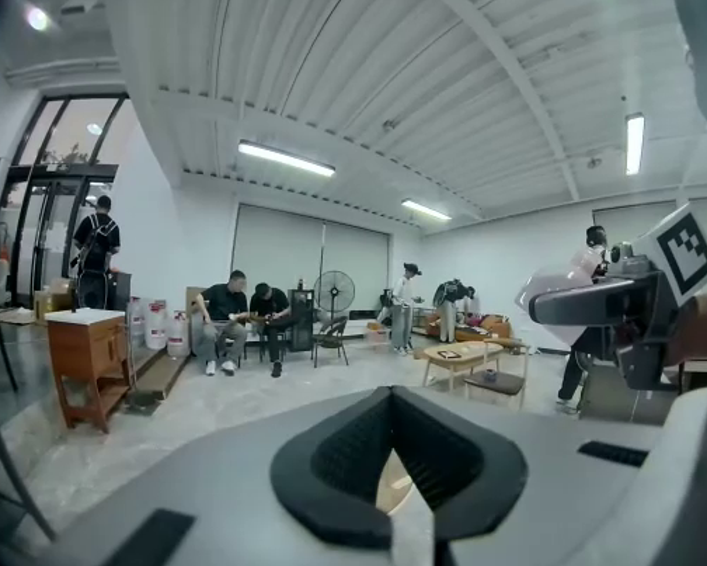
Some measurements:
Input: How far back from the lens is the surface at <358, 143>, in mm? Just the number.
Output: 2338
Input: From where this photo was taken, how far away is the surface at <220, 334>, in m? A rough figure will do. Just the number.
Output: 2.42
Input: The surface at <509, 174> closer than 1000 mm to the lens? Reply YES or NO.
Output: NO
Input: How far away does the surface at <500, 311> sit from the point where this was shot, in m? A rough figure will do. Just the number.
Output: 3.47
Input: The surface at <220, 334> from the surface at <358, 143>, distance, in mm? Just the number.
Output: 2871
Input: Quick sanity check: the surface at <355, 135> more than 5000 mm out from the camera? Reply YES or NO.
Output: NO
